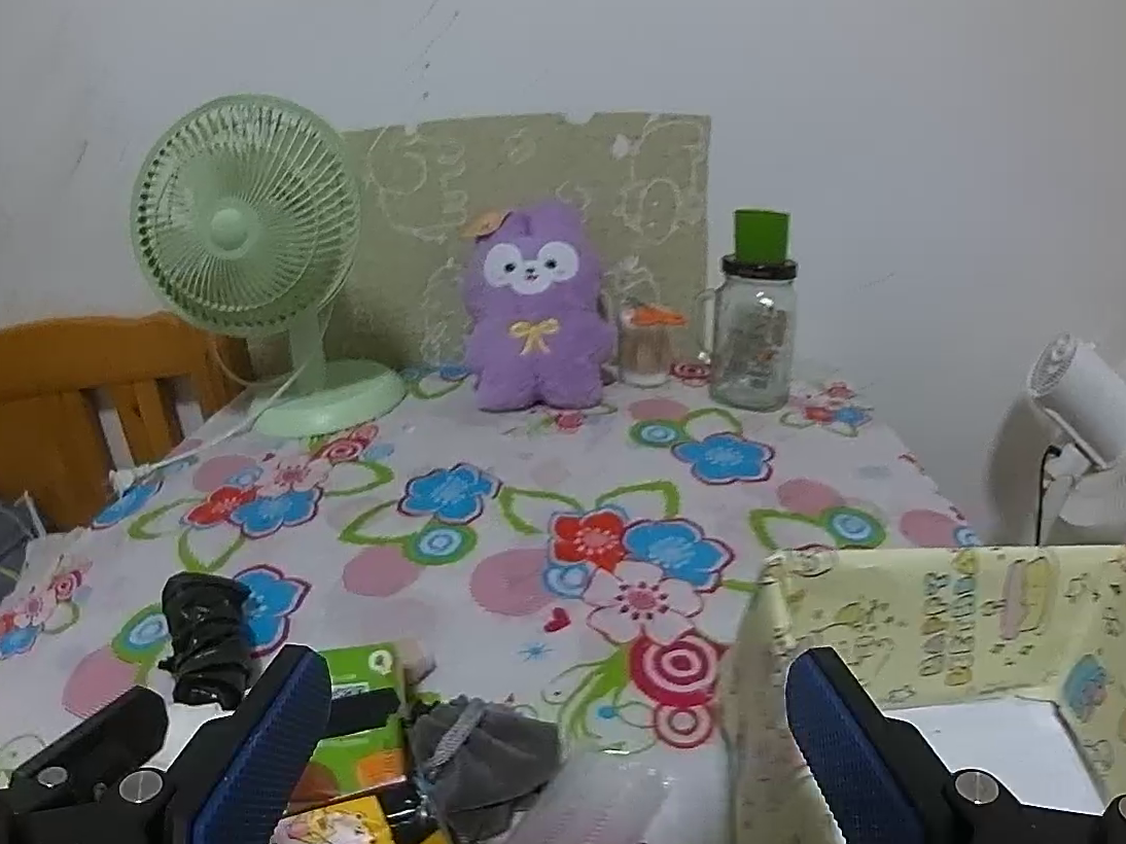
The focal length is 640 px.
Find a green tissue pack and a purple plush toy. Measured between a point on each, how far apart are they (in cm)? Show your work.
Green tissue pack: at (356, 716), depth ≈ 24.9 cm
Purple plush toy: at (529, 313), depth ≈ 58.2 cm
Difference across the image ≈ 26.5 cm
Depth difference = 58.2 - 24.9 = 33.3 cm
Total distance = √(difference across the image² + depth difference²) = √(26.5² + 33.3²) = 42.6 cm
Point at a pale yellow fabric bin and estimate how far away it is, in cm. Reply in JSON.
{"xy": [1005, 725], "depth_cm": 23.7}
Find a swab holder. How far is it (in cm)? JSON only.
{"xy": [646, 349], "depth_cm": 63.3}
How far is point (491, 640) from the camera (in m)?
0.34
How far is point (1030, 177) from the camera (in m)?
0.56
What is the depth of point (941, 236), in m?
0.62
